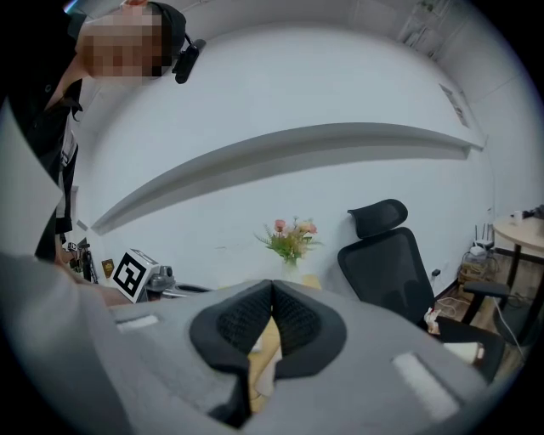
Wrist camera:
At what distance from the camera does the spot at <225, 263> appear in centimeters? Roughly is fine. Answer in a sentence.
The spot at <225, 263> appears at a camera distance of 74 cm.

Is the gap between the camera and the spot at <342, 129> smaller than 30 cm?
No

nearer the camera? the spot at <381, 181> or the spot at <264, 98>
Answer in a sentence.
Of the spot at <264, 98> and the spot at <381, 181>, the one nearer the lens is the spot at <264, 98>.

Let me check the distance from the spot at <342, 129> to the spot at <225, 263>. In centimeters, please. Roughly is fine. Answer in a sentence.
The segment joining the spot at <342, 129> and the spot at <225, 263> has a length of 101 cm.

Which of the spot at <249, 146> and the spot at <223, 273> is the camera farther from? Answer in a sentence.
Comparing how far the spot at <249, 146> and the spot at <223, 273> are from the camera, the farther is the spot at <223, 273>.

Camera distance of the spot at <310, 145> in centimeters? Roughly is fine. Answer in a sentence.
The camera sees the spot at <310, 145> at a depth of 67 cm.

